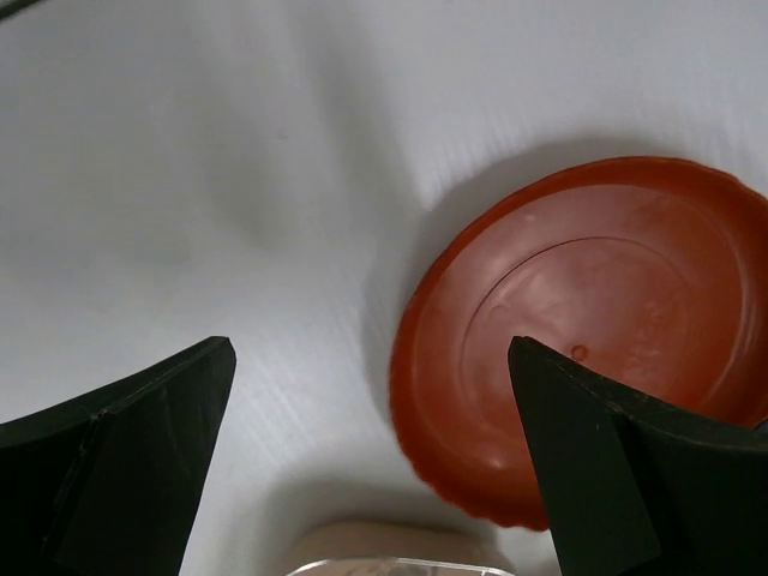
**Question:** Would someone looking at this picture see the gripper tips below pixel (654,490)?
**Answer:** no

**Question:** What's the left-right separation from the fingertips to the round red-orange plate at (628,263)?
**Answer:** right 10 centimeters

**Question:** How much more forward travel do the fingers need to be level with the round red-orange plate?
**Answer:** 5 centimeters

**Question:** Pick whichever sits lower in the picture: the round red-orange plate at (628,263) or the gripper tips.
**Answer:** the gripper tips

